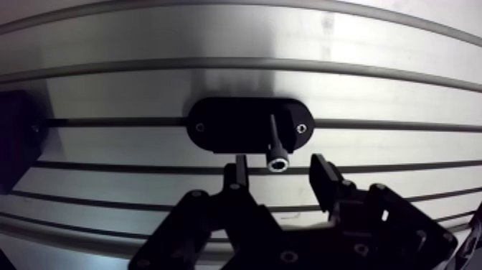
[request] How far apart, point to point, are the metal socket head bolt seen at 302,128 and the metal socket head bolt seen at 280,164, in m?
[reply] 0.049m
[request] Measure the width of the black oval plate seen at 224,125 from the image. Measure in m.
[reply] 0.045m
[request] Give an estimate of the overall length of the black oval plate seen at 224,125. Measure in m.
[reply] 0.103m
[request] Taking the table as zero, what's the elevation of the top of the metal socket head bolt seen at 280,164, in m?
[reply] 0.055m
